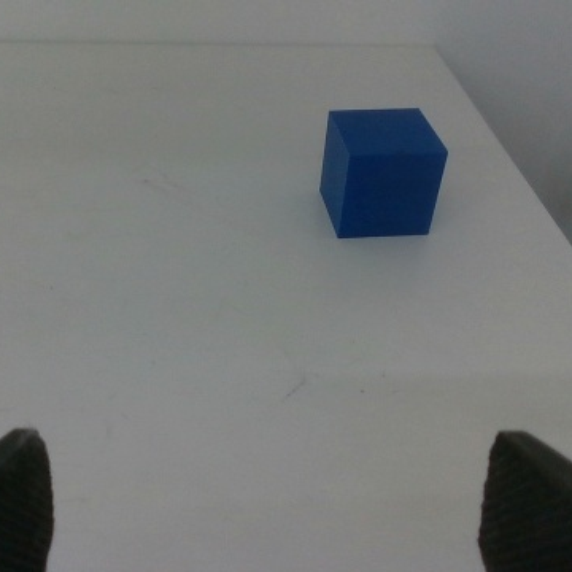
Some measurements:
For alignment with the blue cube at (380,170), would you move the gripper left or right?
In the photo, the blue cube at (380,170) is found to the right of the gripper.
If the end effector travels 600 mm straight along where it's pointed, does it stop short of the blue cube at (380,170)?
no
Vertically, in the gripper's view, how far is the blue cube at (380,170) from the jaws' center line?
In the wrist view, the vertical jog that puts the tool tip in line with the blue cube at (380,170) is 4 mm up.
